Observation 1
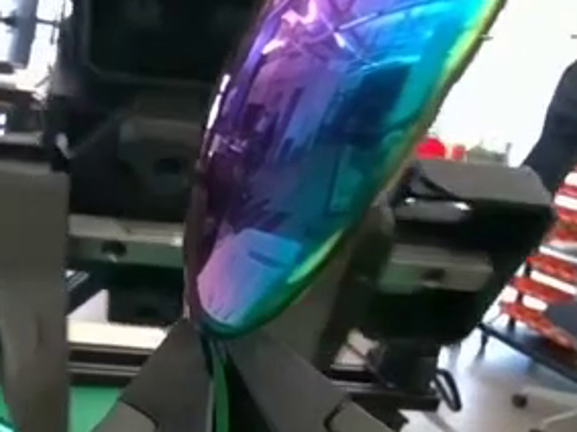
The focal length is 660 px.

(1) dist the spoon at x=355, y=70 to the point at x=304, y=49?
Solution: about 0.7 cm
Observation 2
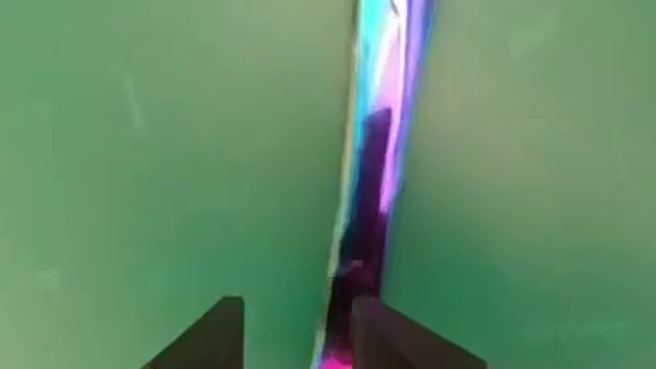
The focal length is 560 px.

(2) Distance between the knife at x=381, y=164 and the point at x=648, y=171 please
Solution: about 5.0 cm
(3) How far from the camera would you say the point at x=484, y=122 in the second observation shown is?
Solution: about 11.7 cm
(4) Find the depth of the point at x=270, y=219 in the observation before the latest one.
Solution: about 7.8 cm
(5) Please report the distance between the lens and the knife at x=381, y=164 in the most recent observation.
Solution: about 11.8 cm
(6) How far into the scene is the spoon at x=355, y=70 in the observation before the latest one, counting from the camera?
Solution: about 7.1 cm
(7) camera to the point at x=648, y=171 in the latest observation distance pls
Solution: about 11.6 cm
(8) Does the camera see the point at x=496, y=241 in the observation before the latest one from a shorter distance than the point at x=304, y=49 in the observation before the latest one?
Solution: no
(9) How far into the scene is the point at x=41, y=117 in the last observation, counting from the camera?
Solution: about 12.1 cm
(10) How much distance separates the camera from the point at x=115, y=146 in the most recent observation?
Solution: about 12.1 cm
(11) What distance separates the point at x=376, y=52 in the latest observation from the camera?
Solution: about 11.7 cm
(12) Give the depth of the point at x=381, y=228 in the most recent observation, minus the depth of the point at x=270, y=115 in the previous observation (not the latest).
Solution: 4.1 cm
